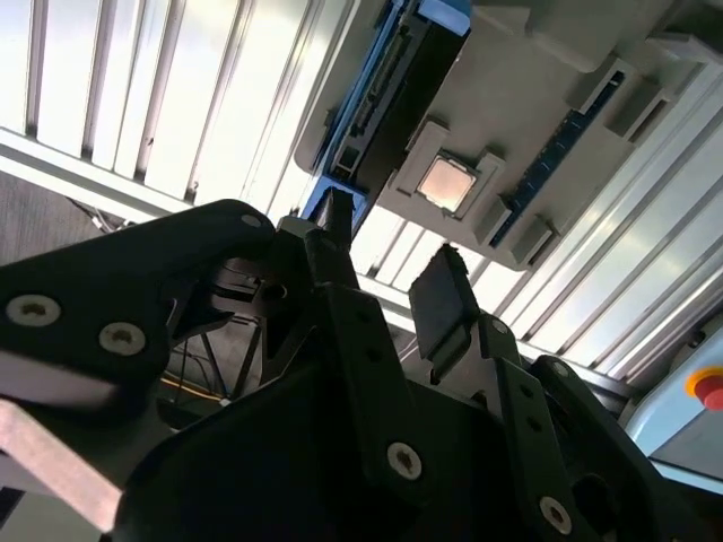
The disk at (383, 95) is at a depth of 0.161 m.
From the lens, the point at (327, 60) is about 0.298 m away.
The actual distance between the disk at (383, 95) and the point at (699, 81) is close to 0.266 m.
Looking through the camera, the point at (501, 26) is about 0.274 m away.
Looking through the camera, the point at (112, 37) is about 0.294 m away.
